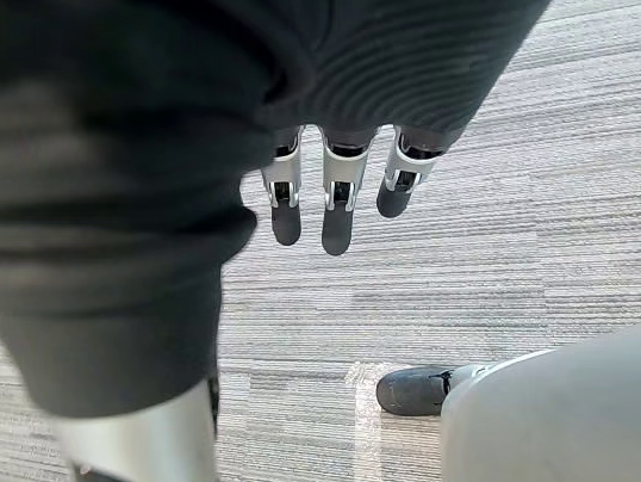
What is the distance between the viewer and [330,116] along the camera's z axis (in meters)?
0.081

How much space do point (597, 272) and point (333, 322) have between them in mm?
372

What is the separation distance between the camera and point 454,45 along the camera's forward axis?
0.214ft

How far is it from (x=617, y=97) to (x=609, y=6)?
17.6cm

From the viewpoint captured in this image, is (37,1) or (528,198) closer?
(37,1)

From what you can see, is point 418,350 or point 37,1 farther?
point 418,350

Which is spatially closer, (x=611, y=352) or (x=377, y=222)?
(x=611, y=352)

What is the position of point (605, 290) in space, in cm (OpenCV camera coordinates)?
(37.5, 6.5, 48.8)

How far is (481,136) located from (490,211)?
132 mm

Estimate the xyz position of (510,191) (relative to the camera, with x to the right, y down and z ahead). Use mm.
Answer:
(288, -75, 563)

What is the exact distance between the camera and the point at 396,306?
558mm

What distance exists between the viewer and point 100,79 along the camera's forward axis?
0.037 m

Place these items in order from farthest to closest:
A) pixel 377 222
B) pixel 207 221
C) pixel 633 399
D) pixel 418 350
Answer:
pixel 377 222 → pixel 418 350 → pixel 633 399 → pixel 207 221

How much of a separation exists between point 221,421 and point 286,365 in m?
0.145

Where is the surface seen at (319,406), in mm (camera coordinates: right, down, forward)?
(-2, 252, 544)

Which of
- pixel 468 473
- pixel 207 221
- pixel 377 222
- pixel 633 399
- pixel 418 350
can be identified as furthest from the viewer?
pixel 377 222

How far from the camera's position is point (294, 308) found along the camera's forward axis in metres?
0.606

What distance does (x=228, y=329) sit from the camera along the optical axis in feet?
2.070

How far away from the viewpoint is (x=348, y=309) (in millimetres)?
579

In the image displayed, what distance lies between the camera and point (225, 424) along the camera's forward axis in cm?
57.9

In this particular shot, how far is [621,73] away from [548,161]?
17.6 cm

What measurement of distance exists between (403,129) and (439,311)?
476 mm

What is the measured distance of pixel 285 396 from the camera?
56.4cm
